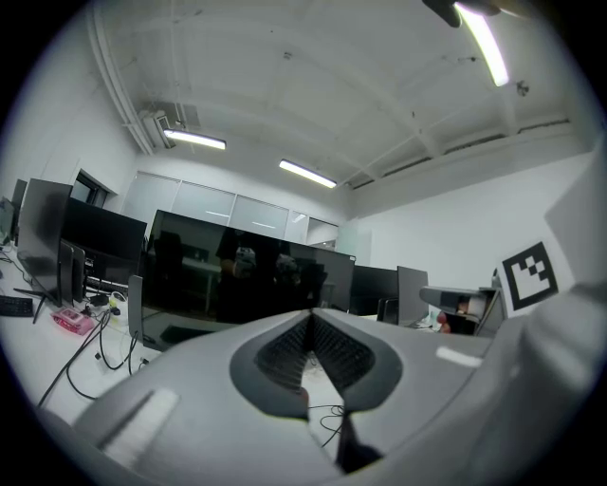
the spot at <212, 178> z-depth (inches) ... 96
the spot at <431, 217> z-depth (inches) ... 75
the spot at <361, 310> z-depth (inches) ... 37
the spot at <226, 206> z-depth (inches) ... 100
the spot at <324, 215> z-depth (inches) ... 138
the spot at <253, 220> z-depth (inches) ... 108
